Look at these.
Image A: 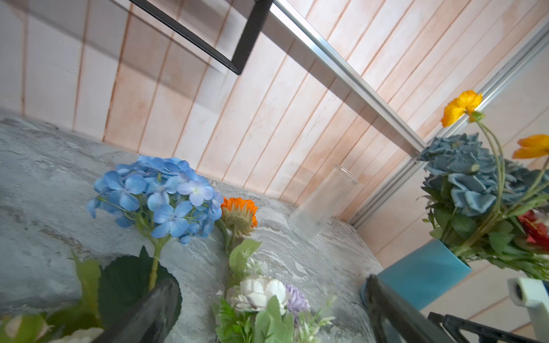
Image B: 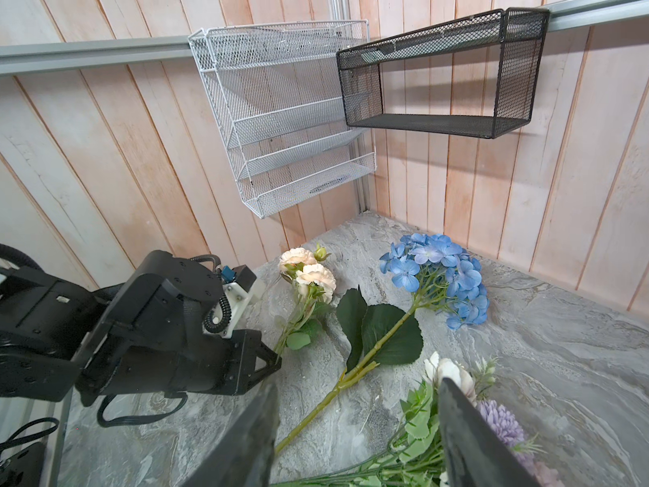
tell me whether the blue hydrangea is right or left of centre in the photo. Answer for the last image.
right
